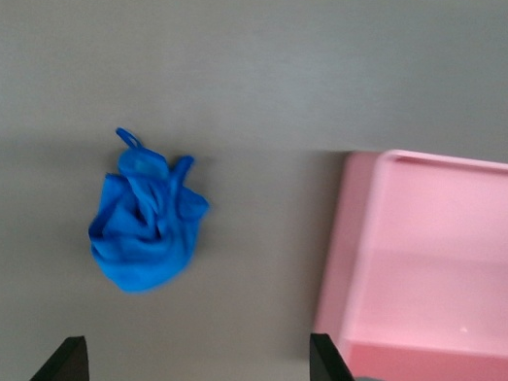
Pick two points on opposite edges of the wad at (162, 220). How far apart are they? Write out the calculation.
Real size ≈ 10.8 cm
Edges: (99, 203), (199, 231)
Size in pixels = √((199 - 99)² + (231 - 203)²) = 104 px
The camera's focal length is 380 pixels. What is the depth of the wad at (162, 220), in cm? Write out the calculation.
Depth = focal length · real size / size in pixels = 380 · 10.8 / 104 = 39.5 cm
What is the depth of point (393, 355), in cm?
42.2
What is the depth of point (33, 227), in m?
0.41
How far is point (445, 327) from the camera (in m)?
0.43
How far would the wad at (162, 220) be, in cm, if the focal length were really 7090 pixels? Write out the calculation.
Depth = focal length · real size / size in pixels = 7090 · 10.8 / 104 = 736.3 cm
